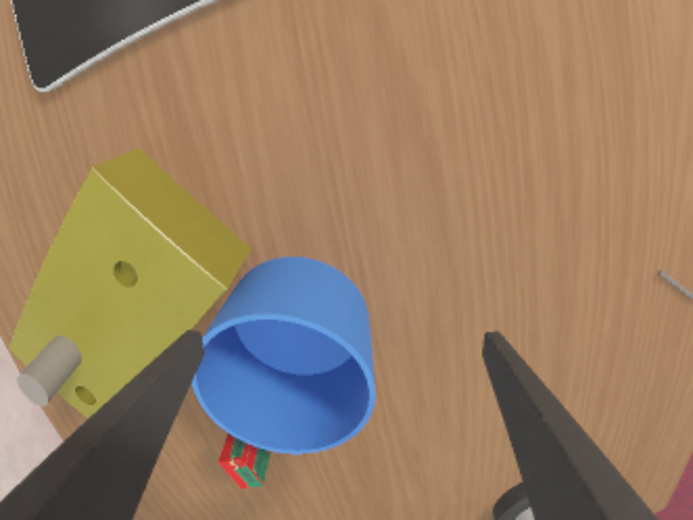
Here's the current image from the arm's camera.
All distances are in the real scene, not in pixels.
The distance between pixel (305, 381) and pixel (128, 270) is 12.3 centimetres.
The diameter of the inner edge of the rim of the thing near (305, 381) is 8.1 centimetres.
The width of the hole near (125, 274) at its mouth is 1.4 centimetres.
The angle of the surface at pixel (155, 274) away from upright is 90 degrees.
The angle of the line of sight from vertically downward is 24 degrees.
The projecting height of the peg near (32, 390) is 3.7 centimetres.
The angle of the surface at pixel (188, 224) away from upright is 0 degrees.
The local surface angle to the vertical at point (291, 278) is 2 degrees.
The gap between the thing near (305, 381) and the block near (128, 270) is 0.5 centimetres.
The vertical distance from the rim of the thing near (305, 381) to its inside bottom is 6.1 centimetres.
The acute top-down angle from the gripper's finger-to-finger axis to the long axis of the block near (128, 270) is 46 degrees.
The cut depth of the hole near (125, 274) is 0.8 centimetres.
